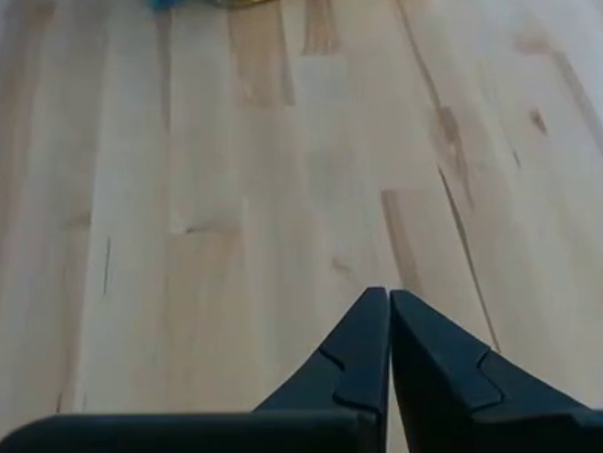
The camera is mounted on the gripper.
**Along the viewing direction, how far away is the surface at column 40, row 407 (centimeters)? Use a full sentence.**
In camera coordinates, the surface at column 40, row 407 has a depth of 25.2 cm.

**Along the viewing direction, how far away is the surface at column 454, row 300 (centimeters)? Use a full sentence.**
In camera coordinates, the surface at column 454, row 300 has a depth of 27.1 cm.

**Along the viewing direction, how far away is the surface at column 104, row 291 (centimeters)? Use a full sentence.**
In camera coordinates, the surface at column 104, row 291 has a depth of 28.2 cm.

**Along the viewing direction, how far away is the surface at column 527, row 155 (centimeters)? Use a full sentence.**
In camera coordinates, the surface at column 527, row 155 has a depth of 31.8 cm.

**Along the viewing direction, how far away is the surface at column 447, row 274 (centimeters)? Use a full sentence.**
In camera coordinates, the surface at column 447, row 274 has a depth of 27.8 cm.

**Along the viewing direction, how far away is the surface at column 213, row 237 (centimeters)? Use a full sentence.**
In camera coordinates, the surface at column 213, row 237 has a depth of 29.6 cm.

